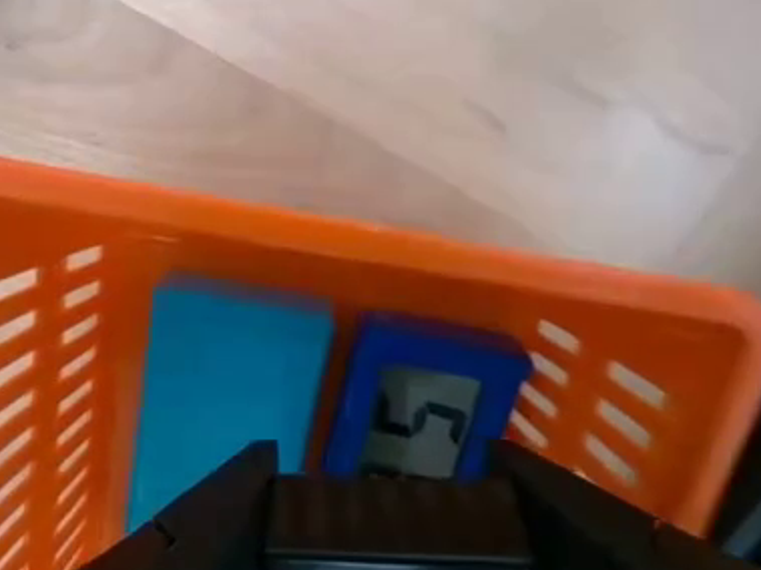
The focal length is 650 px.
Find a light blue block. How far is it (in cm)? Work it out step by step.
Position in the image: (239, 342)
Edges: (140, 404), (310, 424)
Apparent size = √((310 - 140)² + (424 - 404)²) = 171 px
Real size ≈ 3.4 cm
Depth = focal length × real size / apparent size = 650 × 3.4 / 171 = 12.9 cm
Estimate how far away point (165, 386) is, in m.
0.129
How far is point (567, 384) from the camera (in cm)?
12.5
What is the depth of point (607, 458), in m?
0.115
